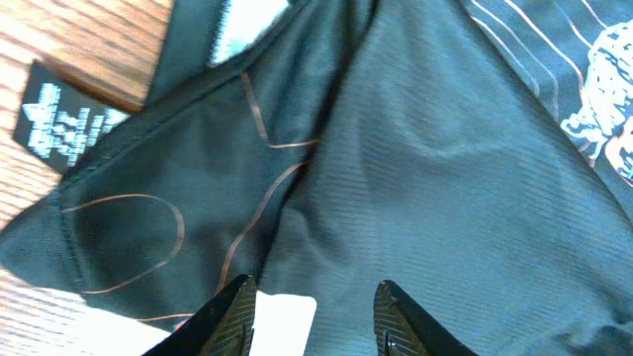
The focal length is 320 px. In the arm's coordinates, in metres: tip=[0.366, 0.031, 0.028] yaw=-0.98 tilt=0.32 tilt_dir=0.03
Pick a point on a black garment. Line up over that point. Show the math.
Black garment: pixel (442, 197)
Going straight down, the gripper lands at: (299, 245)
Offset right in the picture ≈ 0.062 m
Offset up in the picture ≈ 0.019 m
Picture right, in the arm's axes = (cos(yaw), sin(yaw)) = (cos(-0.98), sin(-0.98)) = (0.557, -0.830)
Picture up, in the arm's axes = (-sin(yaw), cos(yaw)) = (0.830, 0.557)
Move = offset right × picture right + offset up × picture up = 0.062 × (0.557, -0.830) + 0.019 × (0.830, 0.557) = (0.050, -0.041) m
New position = tip + move = (0.366, 0.031) + (0.050, -0.041) = (0.416, -0.010) m
Distance to move = √(0.050² + (-0.041)²) = 0.065 m
Lined up to begin with (within 0.02 m)? 0.065 ≥ 0.02, so no
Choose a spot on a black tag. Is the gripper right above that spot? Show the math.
Black tag: pixel (64, 120)
Going straight down, the gripper lands at: (299, 245)
Offset right in the picture ≈ -0.079 m
Offset up in the picture ≈ 0.049 m
Picture right, in the arm's axes = (cos(yaw), sin(yaw)) = (cos(-0.98), sin(-0.98)) = (0.557, -0.830)
Picture up, in the arm's axes = (-sin(yaw), cos(yaw)) = (0.830, 0.557)
Move = offset right × picture right + offset up × picture up = -0.079 × (0.557, -0.830) + 0.049 × (0.830, 0.557) = (-0.003, 0.093) m
New position = tip + move = (0.366, 0.031) + (-0.003, 0.093) = (0.363, 0.124) m
Distance to move = √((-0.003)² + 0.093²) = 0.093 m
Lined up (within 0.02 m)? 0.093 ≥ 0.02, so no
